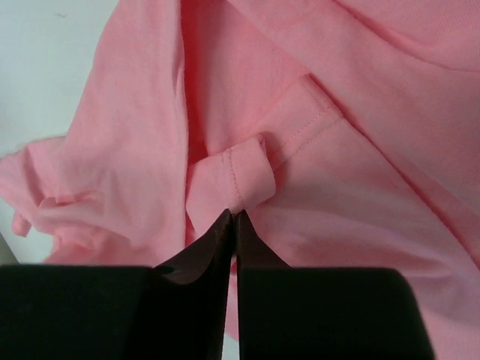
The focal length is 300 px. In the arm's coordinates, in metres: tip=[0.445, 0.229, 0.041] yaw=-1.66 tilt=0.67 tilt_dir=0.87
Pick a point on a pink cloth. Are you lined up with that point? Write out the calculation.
Pink cloth: at (324, 116)
Where the gripper would land if lowered vertically: (251, 201)
Error right in the picture ~ 0.032 m
Error up in the picture ~ 0.052 m
Picture right, in the arm's axes = (cos(yaw), sin(yaw)) = (cos(-1.66), sin(-1.66)) = (-0.089, -0.996)
Picture up, in the arm's axes = (-sin(yaw), cos(yaw)) = (0.996, -0.089)
Move = error right * picture right + error up * picture up = 0.032 * (-0.089, -0.996) + 0.052 * (0.996, -0.089) = (0.049, -0.036) m
New position = tip + move = (0.445, 0.229) + (0.049, -0.036) = (0.494, 0.193) m
Length of the move = sqrt(0.049**2 + (-0.036)**2) = 0.061 m
Lined up (within 0.02 m)? 0.061 >= 0.02, so no
